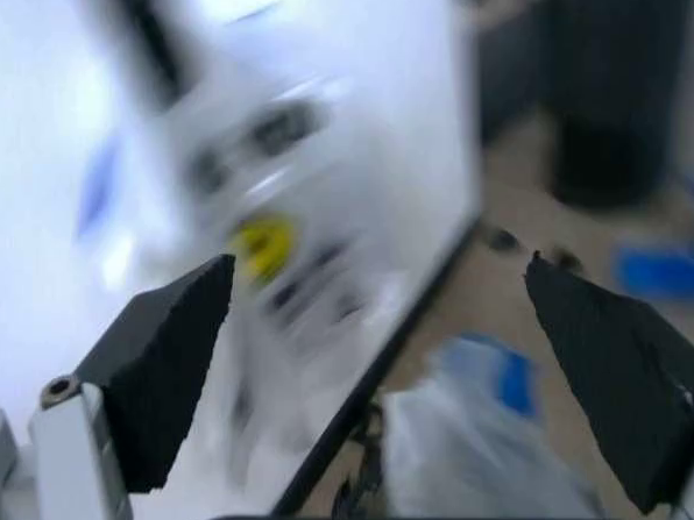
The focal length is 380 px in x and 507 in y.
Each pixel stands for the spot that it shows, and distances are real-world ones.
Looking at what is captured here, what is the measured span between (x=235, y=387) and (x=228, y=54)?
27.7cm

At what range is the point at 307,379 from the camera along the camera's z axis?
21.63 inches

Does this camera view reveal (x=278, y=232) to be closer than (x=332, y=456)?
Yes

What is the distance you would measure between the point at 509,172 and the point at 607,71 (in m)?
0.37

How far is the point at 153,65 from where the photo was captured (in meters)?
0.32

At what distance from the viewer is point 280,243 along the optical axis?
0.44 metres

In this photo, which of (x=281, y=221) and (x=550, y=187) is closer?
(x=281, y=221)

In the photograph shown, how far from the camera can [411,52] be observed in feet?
1.93

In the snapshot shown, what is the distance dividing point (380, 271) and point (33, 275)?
0.38 meters

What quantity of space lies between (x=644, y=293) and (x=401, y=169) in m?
0.47

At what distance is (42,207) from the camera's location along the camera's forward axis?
11.88 inches

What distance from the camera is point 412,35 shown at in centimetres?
58.0

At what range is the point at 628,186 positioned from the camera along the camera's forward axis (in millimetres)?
816

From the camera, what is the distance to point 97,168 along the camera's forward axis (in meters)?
0.32

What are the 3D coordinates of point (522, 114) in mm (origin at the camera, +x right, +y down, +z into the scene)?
(572, -355, 1231)

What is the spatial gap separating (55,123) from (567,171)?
38.37 inches

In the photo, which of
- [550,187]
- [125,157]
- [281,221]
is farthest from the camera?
[550,187]

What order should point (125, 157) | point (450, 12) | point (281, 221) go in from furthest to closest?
point (450, 12) > point (281, 221) > point (125, 157)

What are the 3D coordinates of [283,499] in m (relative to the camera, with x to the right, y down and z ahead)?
(-0.103, 0.294, 0.610)

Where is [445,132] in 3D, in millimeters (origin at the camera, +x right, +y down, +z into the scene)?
(185, -179, 710)

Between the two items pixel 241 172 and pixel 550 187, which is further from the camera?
pixel 550 187

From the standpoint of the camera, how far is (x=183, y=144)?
361 mm

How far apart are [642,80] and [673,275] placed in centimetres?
27.9
